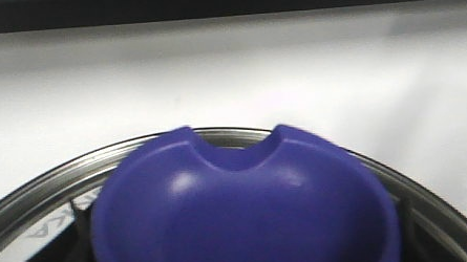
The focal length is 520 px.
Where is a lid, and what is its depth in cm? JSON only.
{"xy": [242, 245], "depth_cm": 11.2}
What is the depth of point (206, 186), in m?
0.121
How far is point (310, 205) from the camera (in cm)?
11.9
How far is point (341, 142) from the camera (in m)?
0.409
